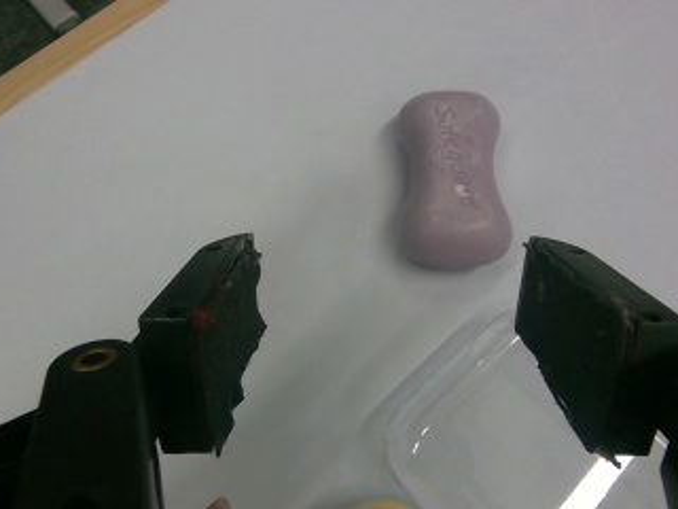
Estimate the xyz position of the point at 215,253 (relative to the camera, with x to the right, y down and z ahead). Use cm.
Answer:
(-2.5, 0.0, 9.4)

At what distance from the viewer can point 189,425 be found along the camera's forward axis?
75 millimetres

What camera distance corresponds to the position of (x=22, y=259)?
24.6 cm

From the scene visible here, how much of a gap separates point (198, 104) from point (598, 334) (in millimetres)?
258

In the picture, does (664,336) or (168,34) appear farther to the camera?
(168,34)

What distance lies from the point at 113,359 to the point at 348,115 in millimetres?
221

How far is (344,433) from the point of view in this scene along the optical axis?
0.664 feet

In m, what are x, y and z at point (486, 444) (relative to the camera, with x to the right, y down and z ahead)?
(0.064, 0.082, 0.196)

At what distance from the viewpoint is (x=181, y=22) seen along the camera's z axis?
30.1 centimetres

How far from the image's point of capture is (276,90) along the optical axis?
0.901ft

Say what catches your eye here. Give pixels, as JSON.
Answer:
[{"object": "clear plastic lid", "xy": [490, 435]}]

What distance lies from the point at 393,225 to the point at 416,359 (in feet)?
0.23

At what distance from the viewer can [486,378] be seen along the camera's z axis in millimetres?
206

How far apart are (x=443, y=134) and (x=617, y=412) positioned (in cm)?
16.6

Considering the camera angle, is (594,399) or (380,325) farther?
(380,325)

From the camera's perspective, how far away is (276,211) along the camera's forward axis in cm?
24.5

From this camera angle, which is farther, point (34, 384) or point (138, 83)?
point (138, 83)

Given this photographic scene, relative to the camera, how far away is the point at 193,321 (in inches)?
2.80
